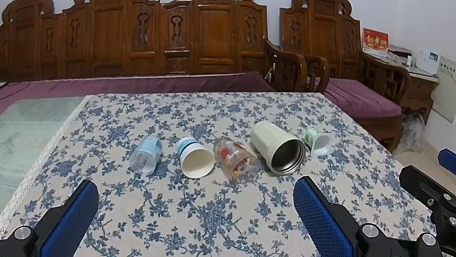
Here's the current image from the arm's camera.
Query: the white paper cup at <196, 158>, width
No need to be exact.
Result: approximately 0.09 m
Query: Estimate the camera's range to the large cream steel-lined cup at <281, 149>. No need to be exact.
Result: approximately 0.51 m
